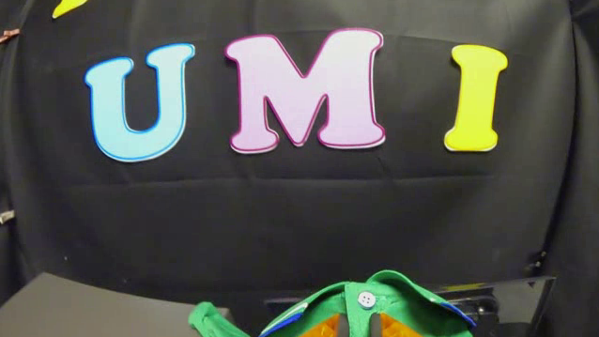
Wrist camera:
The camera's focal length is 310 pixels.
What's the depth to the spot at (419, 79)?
I'd say 25.0 in.
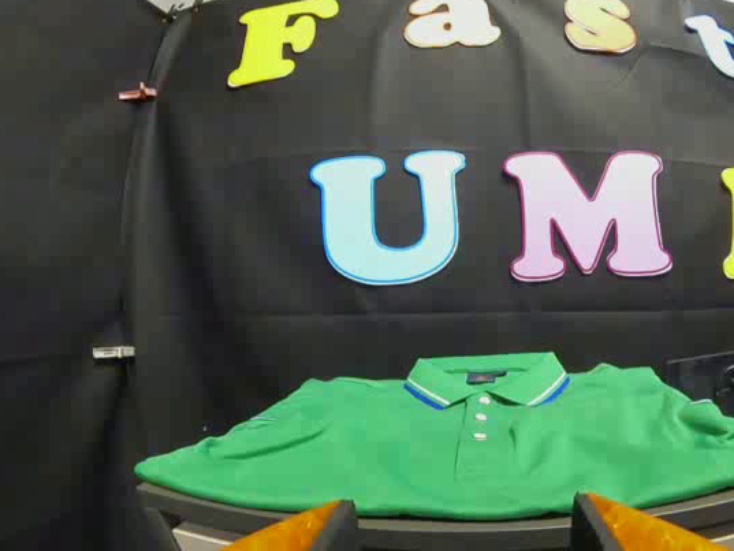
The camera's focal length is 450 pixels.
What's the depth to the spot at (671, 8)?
I'd say 31.4 in.
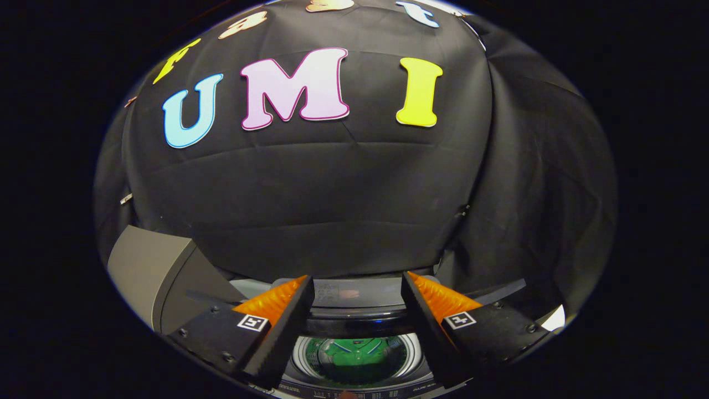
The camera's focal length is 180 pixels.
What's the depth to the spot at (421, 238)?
I'd say 31.1 in.
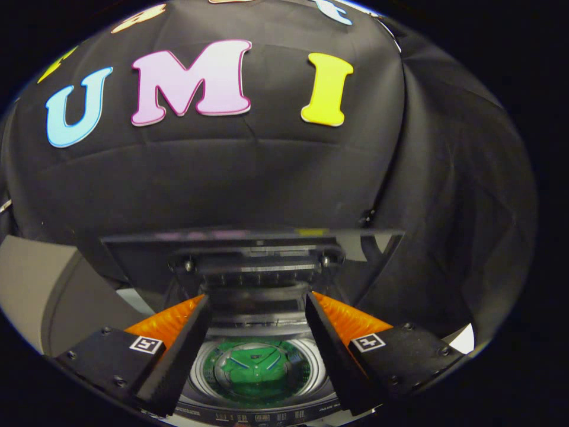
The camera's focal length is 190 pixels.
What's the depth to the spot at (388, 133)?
I'd say 23.0 in.
